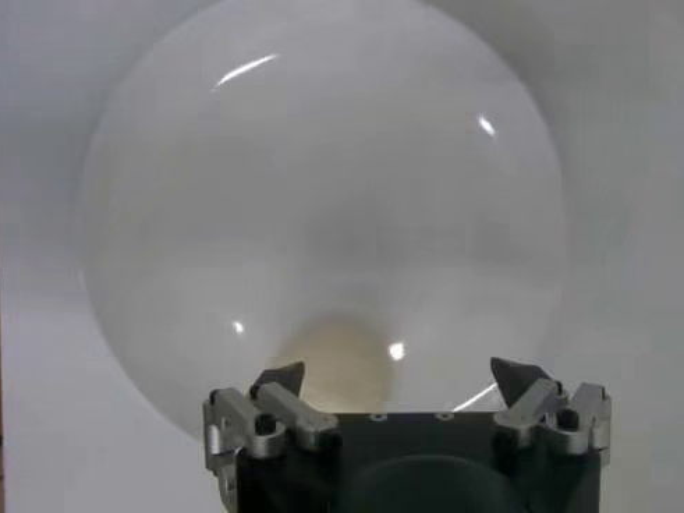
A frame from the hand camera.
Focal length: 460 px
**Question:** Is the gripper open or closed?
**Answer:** The gripper is open, with its two fingers spread apart.

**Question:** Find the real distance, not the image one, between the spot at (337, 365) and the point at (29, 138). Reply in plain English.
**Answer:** About 0.240 meters.

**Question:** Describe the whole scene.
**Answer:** A robot gripper with black and silver parts reaches in from the bottom of the view over a glossy, round white dish on a pale surface. A blurry, tan rounded shape is near the left finger, partly hidden by the gripper. Bright reflections of light show on the dish.

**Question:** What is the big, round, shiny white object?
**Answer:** A white bowl or dish

